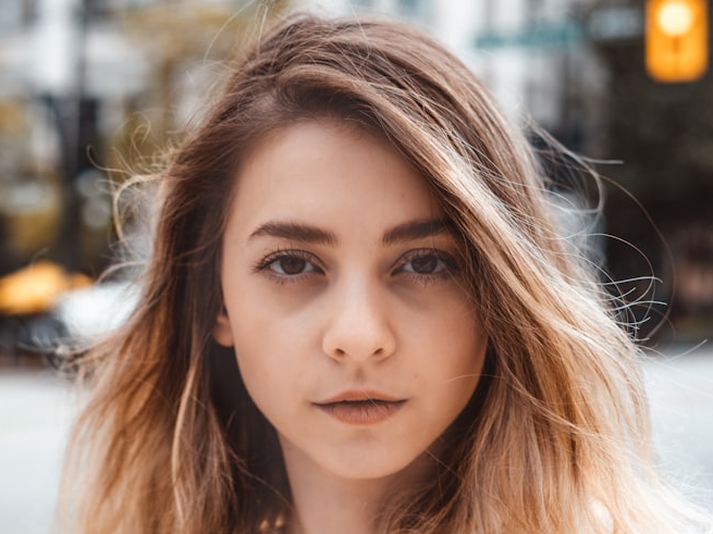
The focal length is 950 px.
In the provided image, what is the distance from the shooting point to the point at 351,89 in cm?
139

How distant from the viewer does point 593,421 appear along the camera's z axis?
1410 millimetres

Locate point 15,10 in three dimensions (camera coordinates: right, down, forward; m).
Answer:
(-9.86, -7.43, 27.58)

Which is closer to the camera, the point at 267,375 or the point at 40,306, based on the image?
the point at 267,375

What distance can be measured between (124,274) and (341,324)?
1.14 metres

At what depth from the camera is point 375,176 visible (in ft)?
4.49

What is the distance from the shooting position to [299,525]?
167 centimetres

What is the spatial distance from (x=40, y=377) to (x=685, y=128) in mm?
18423

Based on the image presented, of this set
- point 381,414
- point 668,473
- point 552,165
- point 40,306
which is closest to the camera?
point 381,414

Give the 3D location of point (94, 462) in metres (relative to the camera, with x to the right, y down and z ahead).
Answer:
(-0.52, 0.39, 1.86)

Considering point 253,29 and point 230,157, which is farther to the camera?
point 253,29

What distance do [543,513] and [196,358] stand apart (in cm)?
68

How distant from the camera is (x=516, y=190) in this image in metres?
1.46

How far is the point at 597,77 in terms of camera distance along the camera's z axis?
28623 mm

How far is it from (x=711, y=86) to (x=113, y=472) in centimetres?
2735

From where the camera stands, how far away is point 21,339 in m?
24.0

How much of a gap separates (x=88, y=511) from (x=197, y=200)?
67 centimetres

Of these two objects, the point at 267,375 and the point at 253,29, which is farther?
the point at 253,29

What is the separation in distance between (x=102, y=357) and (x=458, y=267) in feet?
2.74

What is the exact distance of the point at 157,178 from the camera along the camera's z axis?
1803 millimetres

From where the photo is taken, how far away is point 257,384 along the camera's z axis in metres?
1.43

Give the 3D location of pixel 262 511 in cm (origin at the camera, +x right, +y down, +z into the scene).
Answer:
(-17, 45, 174)

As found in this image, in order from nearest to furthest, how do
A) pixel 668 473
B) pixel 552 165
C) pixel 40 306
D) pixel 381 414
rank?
pixel 381 414 → pixel 668 473 → pixel 552 165 → pixel 40 306
